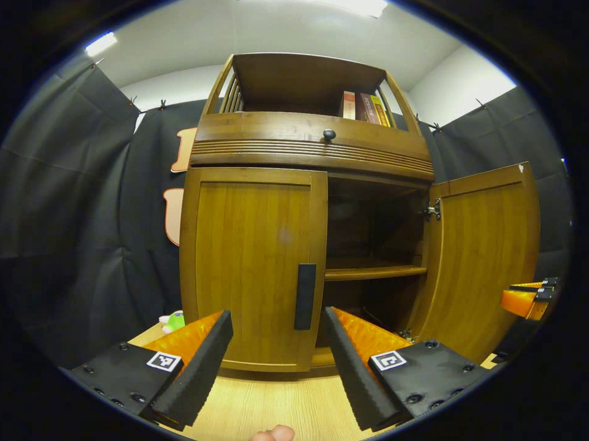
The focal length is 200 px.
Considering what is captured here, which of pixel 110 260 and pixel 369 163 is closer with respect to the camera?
pixel 369 163

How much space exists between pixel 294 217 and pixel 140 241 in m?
0.881

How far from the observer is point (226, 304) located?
1.101 ft

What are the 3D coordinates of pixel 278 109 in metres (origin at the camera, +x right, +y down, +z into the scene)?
(-0.059, -0.582, 0.773)

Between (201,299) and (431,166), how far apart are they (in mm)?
634

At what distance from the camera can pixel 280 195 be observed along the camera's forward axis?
361 mm

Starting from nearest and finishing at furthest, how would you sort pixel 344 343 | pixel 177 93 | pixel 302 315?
1. pixel 344 343
2. pixel 302 315
3. pixel 177 93

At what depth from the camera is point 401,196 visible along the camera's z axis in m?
0.537

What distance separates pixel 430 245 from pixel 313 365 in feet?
1.482

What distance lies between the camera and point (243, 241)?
1.142ft

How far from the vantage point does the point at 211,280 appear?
335mm

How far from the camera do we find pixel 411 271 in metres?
0.388

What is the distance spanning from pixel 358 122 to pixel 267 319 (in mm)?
532

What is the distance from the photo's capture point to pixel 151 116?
79.6 centimetres

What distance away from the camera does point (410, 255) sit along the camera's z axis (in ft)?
1.556

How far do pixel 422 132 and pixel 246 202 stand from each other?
1.323m

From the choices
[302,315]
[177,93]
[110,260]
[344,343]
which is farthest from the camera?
[177,93]

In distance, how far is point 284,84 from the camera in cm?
64.6

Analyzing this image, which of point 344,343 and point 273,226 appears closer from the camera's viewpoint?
point 344,343

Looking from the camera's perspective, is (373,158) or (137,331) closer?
(373,158)

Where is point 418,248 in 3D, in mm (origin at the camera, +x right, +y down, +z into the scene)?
(328, 81, 440)

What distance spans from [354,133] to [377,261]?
41.5 cm

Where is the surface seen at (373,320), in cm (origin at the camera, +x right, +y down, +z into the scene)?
(29.9, 41.1, 59.1)
